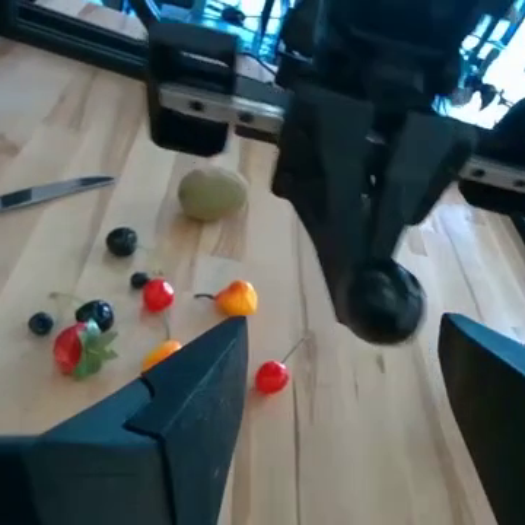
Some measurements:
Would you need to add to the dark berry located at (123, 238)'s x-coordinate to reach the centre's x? yes
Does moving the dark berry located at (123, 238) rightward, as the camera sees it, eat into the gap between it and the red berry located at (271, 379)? yes
